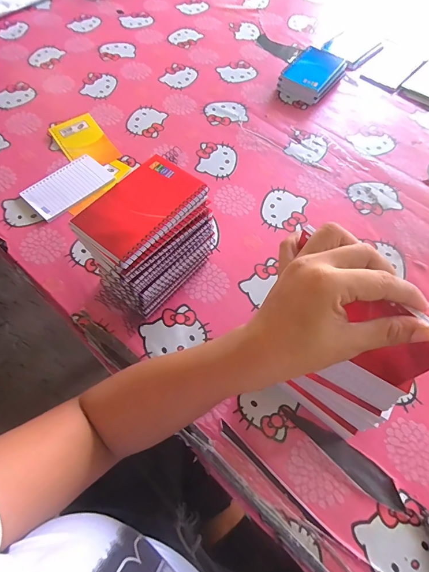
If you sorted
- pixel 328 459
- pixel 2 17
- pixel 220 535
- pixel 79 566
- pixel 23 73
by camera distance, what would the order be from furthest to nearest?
pixel 2 17 > pixel 23 73 > pixel 220 535 > pixel 328 459 > pixel 79 566

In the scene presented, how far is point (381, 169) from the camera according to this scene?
1.972ft

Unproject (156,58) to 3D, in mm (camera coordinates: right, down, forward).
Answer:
(-127, -499, 742)

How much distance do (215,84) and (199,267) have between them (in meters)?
0.45

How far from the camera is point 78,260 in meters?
0.49

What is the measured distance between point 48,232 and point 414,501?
57.1 cm

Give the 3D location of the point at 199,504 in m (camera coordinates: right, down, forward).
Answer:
(-0.022, 0.325, 0.515)

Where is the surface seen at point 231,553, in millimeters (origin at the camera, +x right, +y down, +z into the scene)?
(24, 390, 507)

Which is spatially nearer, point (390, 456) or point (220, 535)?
point (390, 456)

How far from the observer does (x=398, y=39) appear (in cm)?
78.9

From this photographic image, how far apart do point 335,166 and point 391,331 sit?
0.46 metres

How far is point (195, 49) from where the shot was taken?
771 mm

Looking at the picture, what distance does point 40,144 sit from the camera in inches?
24.03

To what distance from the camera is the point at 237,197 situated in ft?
1.84

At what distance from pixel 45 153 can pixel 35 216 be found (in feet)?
0.48

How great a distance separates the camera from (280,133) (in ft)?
2.08

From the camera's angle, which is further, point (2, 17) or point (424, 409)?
point (2, 17)

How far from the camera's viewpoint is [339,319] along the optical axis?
0.22 metres

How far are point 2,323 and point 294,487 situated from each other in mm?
1351

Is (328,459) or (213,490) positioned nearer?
(328,459)

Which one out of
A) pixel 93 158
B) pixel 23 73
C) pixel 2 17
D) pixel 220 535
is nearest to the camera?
pixel 220 535

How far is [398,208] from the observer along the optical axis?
55.7cm

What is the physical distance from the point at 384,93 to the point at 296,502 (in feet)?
2.47
